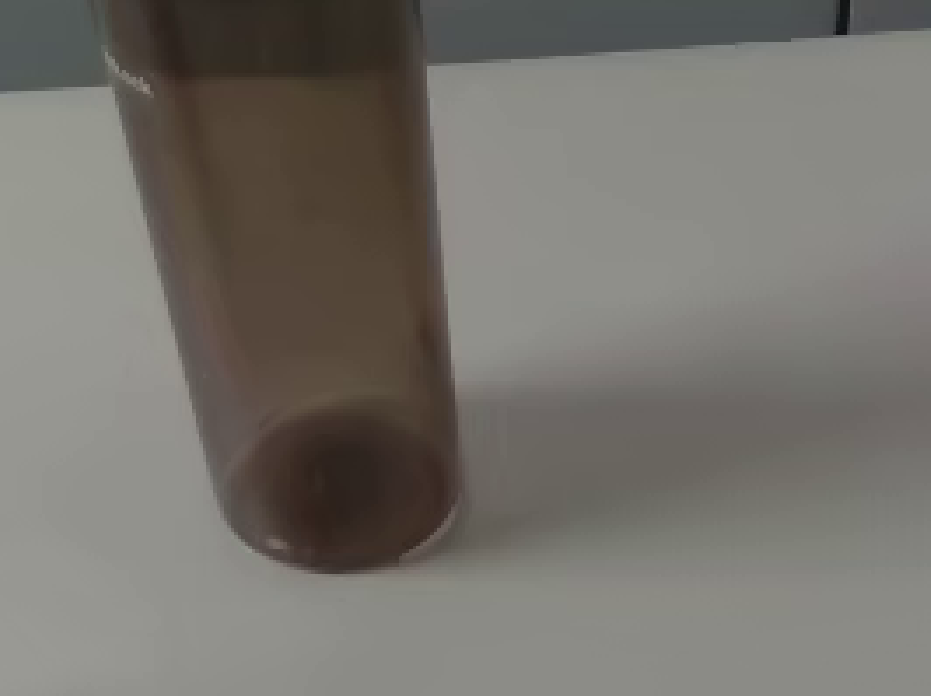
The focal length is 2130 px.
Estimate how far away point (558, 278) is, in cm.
59.2
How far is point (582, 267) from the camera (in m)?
0.596
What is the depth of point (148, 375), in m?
0.565
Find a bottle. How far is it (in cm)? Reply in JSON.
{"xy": [292, 61], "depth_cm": 40.9}
